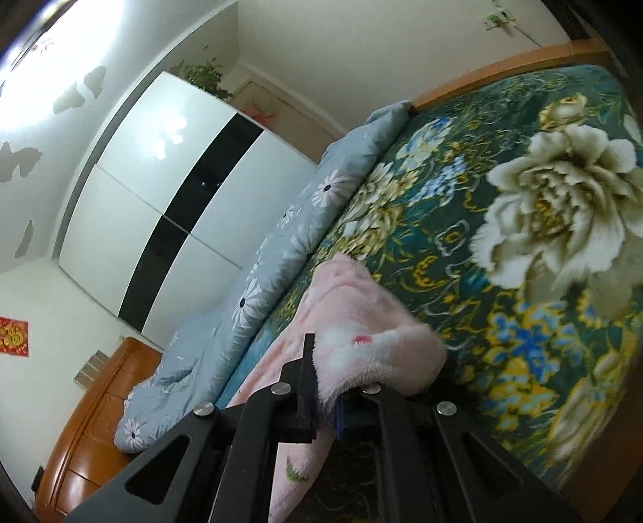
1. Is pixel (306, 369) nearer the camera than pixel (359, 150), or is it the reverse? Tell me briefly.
Should be pixel (306, 369).
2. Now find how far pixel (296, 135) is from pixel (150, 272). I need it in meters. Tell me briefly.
Roughly 2.60 meters in a straight line.
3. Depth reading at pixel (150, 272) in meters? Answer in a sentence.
It's roughly 1.72 meters from the lens.
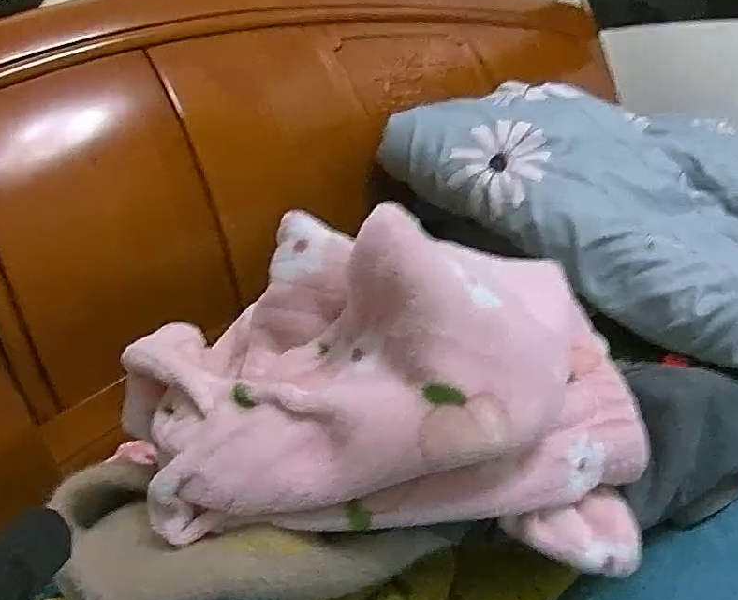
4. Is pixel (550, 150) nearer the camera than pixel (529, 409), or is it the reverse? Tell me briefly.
Should be pixel (529, 409).
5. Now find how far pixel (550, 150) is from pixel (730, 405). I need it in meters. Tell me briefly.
Roughly 0.47 meters in a straight line.
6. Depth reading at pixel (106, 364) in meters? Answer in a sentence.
It's roughly 0.60 meters from the lens.
